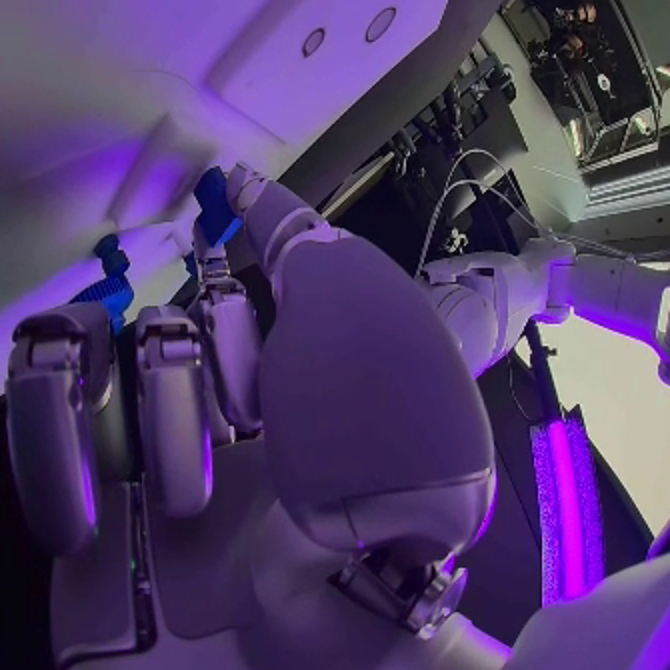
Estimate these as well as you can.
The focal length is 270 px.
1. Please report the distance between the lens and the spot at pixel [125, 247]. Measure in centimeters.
11.5
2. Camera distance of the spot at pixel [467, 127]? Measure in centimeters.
114.2
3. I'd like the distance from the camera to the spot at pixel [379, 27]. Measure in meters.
0.102
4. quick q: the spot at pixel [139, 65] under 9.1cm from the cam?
Yes
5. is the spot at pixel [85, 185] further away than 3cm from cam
Yes
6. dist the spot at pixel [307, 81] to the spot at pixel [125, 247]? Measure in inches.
4.8
